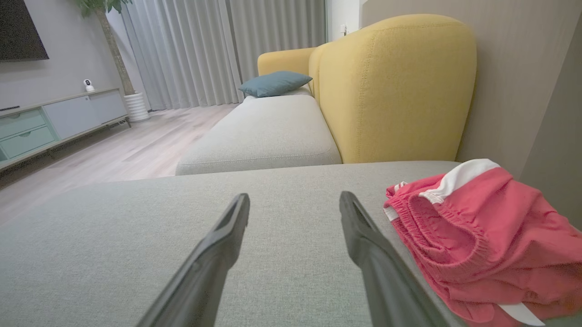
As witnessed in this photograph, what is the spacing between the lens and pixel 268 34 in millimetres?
3296

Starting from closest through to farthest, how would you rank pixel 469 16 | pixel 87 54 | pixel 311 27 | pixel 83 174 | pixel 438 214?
pixel 438 214 < pixel 469 16 < pixel 83 174 < pixel 87 54 < pixel 311 27

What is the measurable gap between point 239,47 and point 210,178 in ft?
11.754

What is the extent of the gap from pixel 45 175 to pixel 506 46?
2.726 metres

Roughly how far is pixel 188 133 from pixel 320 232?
236.5cm

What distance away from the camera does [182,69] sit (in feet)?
11.668

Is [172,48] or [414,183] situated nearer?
[414,183]

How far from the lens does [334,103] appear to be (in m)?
0.867

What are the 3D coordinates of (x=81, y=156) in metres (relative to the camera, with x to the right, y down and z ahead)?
(-1.935, -0.227, 1.996)

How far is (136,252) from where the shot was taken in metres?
0.321

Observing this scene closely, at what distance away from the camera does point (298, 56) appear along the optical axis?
8.594 feet

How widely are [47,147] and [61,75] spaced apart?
1070mm

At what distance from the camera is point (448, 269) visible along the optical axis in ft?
0.682

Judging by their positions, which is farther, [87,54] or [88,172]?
[87,54]

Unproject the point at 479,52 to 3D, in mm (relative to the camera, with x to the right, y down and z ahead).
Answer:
(466, -319, 530)

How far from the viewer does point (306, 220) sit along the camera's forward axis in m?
0.344

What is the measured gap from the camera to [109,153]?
2014mm

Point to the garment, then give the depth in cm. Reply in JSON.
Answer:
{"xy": [482, 236], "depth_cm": 20.3}
